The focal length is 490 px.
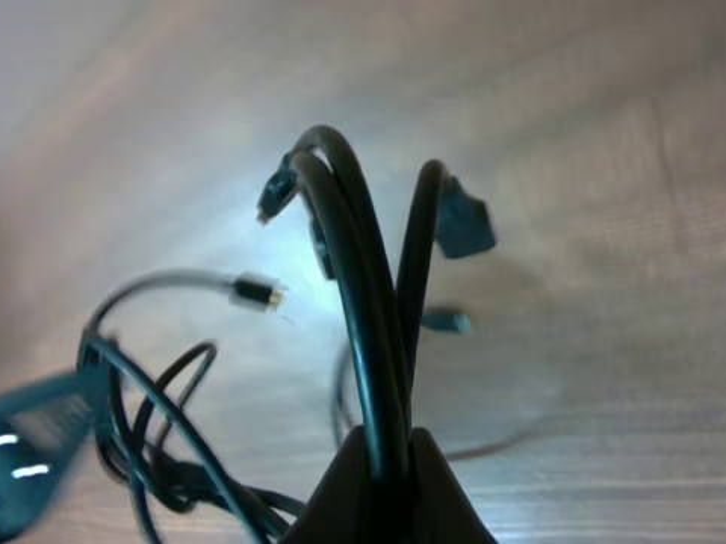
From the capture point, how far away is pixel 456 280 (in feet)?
1.141

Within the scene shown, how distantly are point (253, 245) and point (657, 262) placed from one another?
32.8 cm

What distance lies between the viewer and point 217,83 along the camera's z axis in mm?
471

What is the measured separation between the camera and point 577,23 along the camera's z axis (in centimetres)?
29.1

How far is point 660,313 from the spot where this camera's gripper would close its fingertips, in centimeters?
24.8

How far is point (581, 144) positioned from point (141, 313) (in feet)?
1.589

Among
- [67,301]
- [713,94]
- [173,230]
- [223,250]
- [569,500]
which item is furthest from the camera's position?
[67,301]

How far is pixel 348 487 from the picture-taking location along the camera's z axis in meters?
0.068

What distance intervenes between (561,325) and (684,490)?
11.7 cm

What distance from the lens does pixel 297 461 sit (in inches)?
17.55

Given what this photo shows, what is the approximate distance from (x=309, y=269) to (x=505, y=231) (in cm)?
17.4

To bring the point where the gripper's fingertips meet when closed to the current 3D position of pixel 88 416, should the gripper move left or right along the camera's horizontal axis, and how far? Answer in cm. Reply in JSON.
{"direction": "left", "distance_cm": 14.8}

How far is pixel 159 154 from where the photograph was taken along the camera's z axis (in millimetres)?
527

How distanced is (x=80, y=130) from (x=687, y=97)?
0.632 metres

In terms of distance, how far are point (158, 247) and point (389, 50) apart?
32.7 centimetres

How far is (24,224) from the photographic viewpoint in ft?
2.317

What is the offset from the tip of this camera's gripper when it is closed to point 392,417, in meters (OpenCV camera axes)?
(-0.001, -0.012, -0.019)

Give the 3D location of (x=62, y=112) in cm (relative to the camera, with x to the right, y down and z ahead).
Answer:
(-37.3, -19.9, 62.9)

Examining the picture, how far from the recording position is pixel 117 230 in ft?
1.902

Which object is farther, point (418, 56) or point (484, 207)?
point (418, 56)

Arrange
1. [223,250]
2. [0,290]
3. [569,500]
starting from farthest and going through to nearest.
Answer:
[0,290] > [223,250] > [569,500]

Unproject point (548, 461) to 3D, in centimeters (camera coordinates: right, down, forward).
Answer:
(12.4, 12.6, 31.8)

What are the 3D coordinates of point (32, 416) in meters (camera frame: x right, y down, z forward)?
(-0.162, 0.071, 0.250)

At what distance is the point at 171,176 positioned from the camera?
518mm

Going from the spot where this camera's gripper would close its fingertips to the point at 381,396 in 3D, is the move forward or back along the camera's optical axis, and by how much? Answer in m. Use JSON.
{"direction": "back", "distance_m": 0.019}

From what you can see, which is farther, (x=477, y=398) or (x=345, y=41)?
(x=345, y=41)

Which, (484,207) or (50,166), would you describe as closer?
(484,207)
